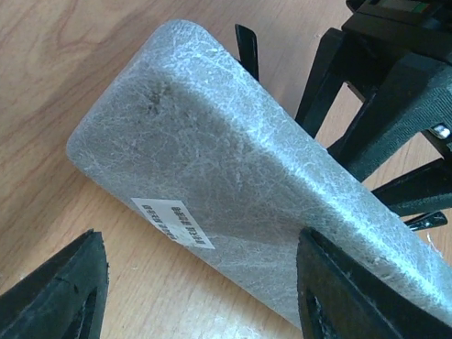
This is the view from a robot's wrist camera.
If the gripper moves 2 inches in the direction it points, is it still short of the white label, or not?

No.

Which way to the white label from the tool tip, left or right?

Left.

